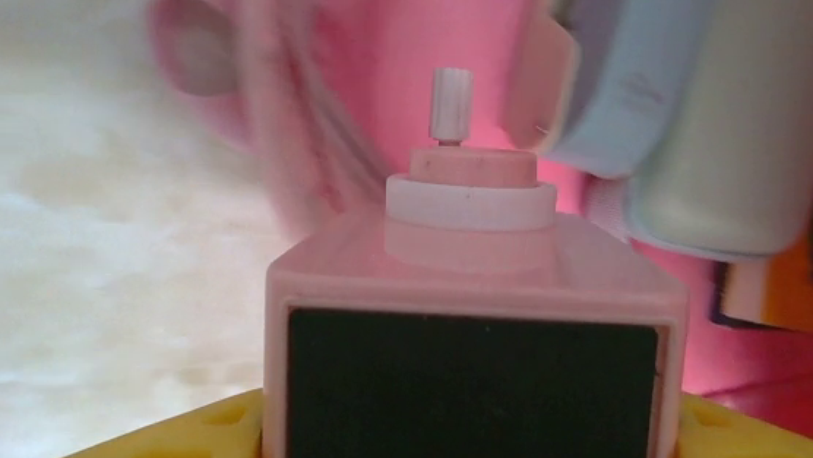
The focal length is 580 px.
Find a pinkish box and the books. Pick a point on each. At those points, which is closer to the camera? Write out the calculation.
Pinkish box: pixel (468, 296), depth ≈ 6.6 cm
Books: pixel (687, 47), depth ≈ 19.5 cm
Compare the depths: 6.6 < 19.5
Answer: pinkish box
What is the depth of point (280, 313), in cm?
6.6
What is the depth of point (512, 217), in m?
0.082
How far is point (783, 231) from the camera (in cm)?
21.9
